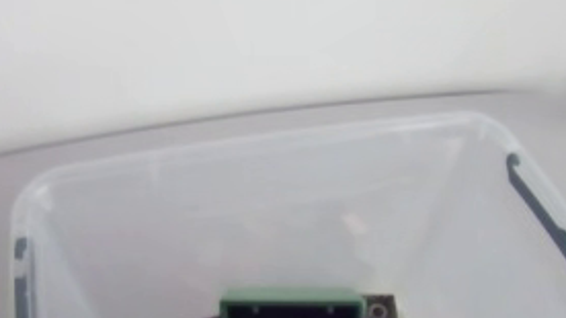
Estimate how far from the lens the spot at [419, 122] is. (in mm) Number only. 268
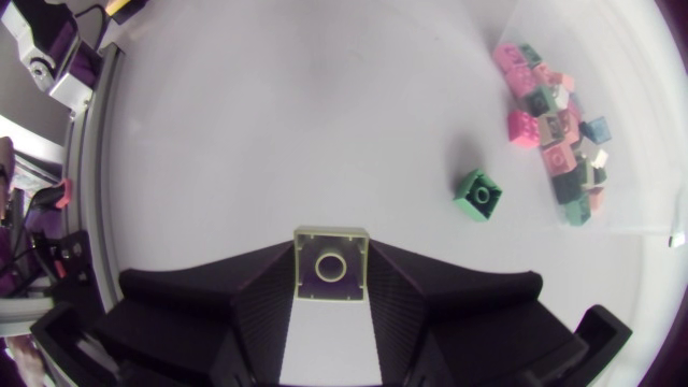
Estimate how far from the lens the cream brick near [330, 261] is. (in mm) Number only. 102
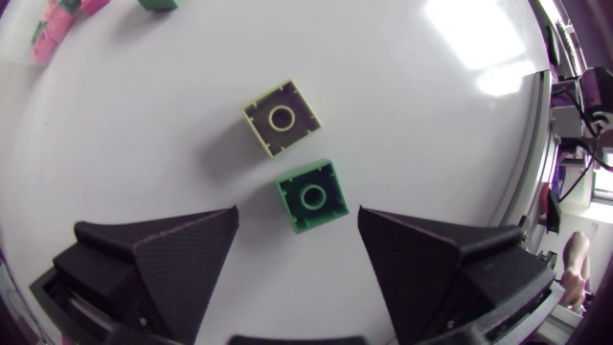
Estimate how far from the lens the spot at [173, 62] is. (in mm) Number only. 121
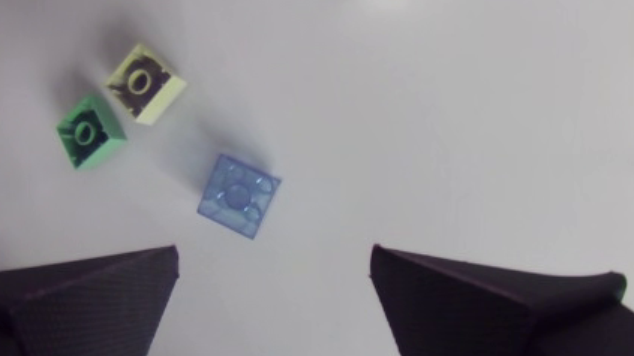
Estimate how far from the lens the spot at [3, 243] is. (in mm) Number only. 180
